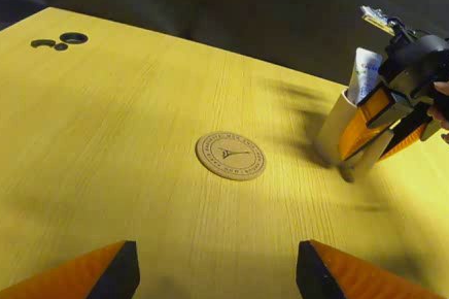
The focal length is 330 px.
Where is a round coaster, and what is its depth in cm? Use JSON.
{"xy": [230, 155], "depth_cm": 37.8}
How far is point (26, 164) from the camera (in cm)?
26.7
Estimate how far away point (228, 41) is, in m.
0.64
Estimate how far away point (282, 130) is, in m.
0.46
